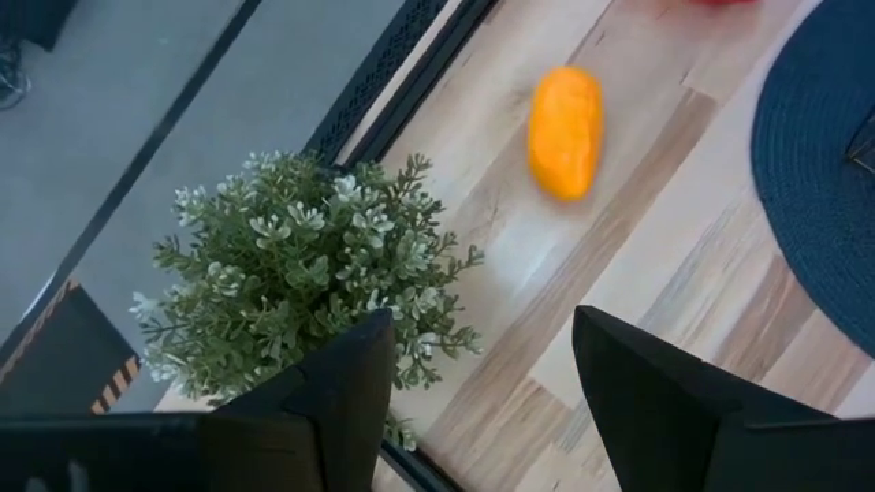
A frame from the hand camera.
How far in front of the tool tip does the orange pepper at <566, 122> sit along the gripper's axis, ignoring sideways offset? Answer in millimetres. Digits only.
255

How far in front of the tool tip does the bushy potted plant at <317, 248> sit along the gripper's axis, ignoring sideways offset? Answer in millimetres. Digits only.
110

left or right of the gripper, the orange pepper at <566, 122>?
right

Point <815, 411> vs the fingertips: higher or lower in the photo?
lower

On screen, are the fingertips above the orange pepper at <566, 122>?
no

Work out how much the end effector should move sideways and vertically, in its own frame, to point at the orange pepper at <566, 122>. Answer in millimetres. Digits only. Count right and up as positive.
(84, 32)

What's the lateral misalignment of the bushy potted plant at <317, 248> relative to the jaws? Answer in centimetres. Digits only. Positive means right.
-7.2

